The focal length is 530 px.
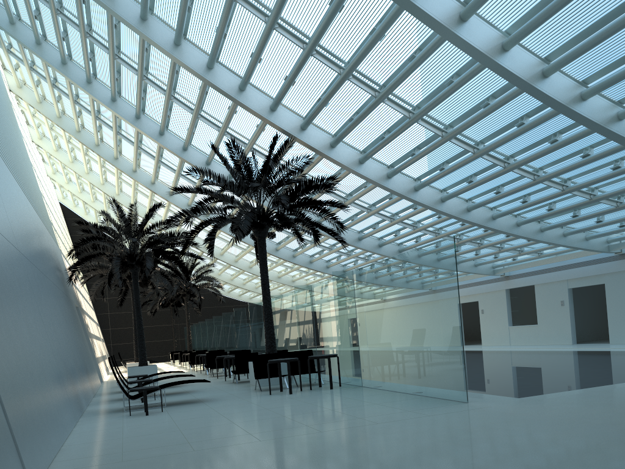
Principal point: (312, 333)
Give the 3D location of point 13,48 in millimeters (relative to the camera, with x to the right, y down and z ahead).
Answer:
(-11692, -11125, 20781)

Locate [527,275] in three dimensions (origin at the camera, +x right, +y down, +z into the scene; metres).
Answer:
(9.42, -2.56, 23.36)

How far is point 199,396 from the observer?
12.9 metres

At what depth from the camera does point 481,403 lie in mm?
8244

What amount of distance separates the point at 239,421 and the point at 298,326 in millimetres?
6375

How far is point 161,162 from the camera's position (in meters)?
22.5

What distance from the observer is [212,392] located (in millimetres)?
13710

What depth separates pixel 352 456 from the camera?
5458 millimetres

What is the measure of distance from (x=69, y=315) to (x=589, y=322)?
67.4ft

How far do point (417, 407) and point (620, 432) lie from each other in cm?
326

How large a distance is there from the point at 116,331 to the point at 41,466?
38.4m

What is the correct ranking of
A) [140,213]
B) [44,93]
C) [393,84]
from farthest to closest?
[140,213]
[44,93]
[393,84]

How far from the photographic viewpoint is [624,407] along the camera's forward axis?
6914mm

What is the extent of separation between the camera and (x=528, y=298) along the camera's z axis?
27113 mm

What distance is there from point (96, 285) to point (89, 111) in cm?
722

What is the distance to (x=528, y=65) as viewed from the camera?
9734 mm

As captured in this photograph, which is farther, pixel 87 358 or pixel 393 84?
pixel 87 358

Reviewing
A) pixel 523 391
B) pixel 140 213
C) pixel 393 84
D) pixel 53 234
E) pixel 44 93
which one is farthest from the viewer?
pixel 140 213

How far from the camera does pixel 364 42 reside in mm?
11270

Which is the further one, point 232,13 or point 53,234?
point 53,234

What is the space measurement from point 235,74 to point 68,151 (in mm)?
17550

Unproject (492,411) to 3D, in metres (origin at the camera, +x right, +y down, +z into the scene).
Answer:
(2.51, 1.09, 7.40)

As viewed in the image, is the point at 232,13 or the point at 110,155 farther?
the point at 110,155
